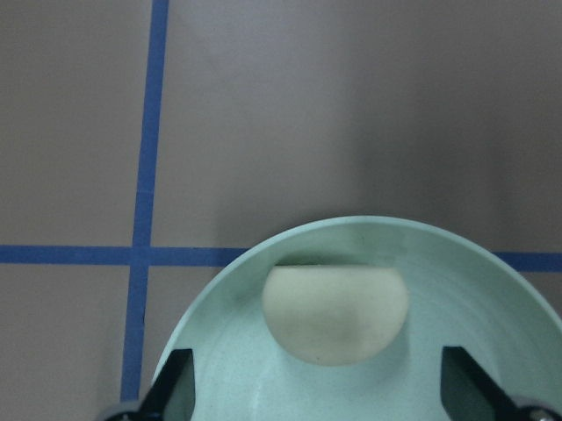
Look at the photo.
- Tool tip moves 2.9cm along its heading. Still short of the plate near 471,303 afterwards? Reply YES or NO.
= YES
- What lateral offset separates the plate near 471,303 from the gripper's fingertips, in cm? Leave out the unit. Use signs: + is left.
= -8.0
